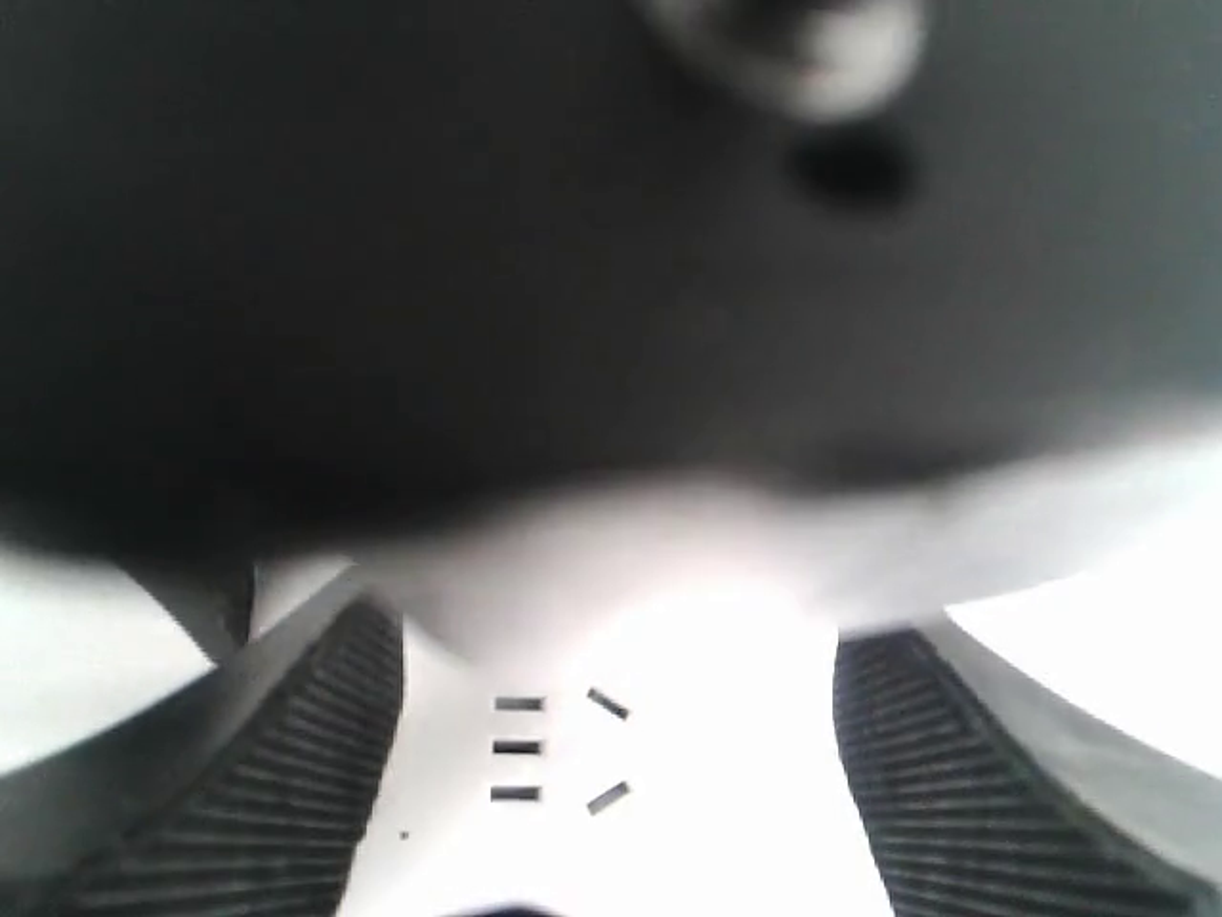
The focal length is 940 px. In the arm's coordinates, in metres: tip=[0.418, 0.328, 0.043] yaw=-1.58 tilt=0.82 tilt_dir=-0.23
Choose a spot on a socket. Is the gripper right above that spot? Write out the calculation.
Socket: at (552, 749)
Spot straight below the gripper: (566, 721)
Error right in the picture ≈ -0.002 m
Error up in the picture ≈ -0.004 m
Picture right, in the arm's axes = (cos(yaw), sin(yaw)) = (cos(-1.58), sin(-1.58)) = (-0.009, -1.000)
Picture up, in the arm's axes = (-sin(yaw), cos(yaw)) = (1.000, -0.009)
Move = error right × picture right + error up × picture up = -0.002 × (-0.009, -1.000) + (-0.004) × (1.000, -0.009) = (-0.004, 0.002) m
Goal = tip + move = (0.418, 0.328) + (-0.004, 0.002) = (0.414, 0.330) m
Distance to move = √((-0.004)² + 0.002²) = 0.004 m
Lined up (within 0.02 m)? 0.004 < 0.02, so yes
